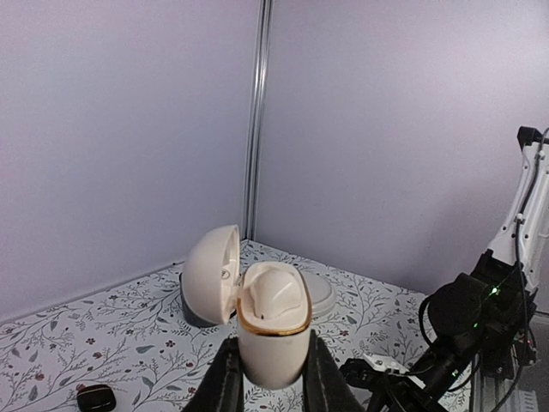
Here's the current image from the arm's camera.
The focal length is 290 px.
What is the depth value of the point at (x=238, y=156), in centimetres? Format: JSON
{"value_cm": 90.3}
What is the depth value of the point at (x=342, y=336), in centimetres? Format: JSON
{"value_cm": 49.4}
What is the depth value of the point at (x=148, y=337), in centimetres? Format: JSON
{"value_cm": 43.8}
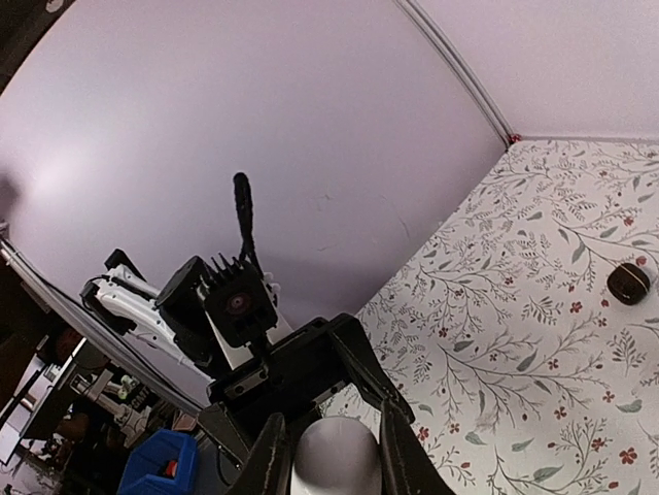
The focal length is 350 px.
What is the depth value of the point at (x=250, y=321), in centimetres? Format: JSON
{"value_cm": 19.7}
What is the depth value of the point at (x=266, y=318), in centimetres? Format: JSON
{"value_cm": 20.3}
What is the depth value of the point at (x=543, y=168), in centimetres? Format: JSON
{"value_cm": 58.1}
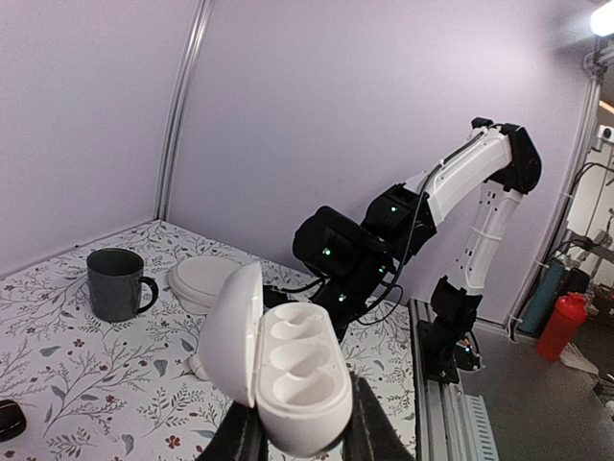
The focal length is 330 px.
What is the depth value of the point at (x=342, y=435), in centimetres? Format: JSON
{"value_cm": 6.8}
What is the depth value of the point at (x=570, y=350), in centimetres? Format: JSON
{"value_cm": 66.3}
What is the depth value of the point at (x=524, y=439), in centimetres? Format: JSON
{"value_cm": 36.0}
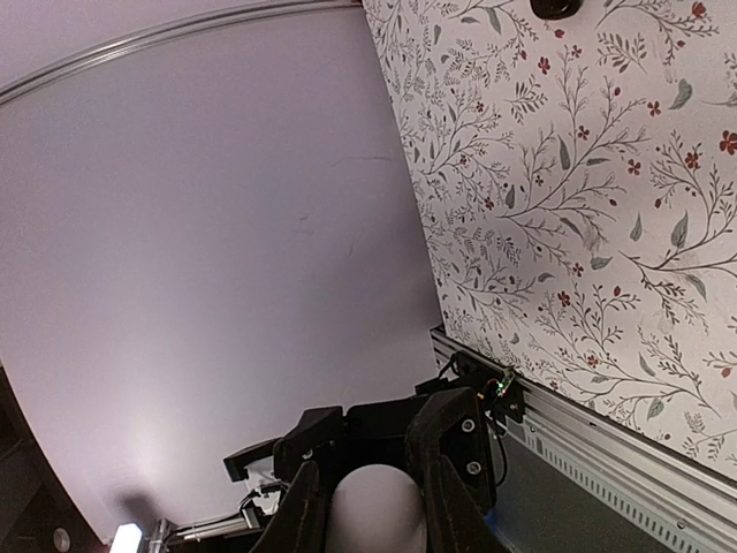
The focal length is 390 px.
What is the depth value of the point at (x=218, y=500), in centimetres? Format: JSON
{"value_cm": 73.1}
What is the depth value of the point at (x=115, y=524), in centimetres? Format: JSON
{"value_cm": 65.8}
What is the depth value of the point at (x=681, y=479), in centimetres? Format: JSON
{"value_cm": 26.4}
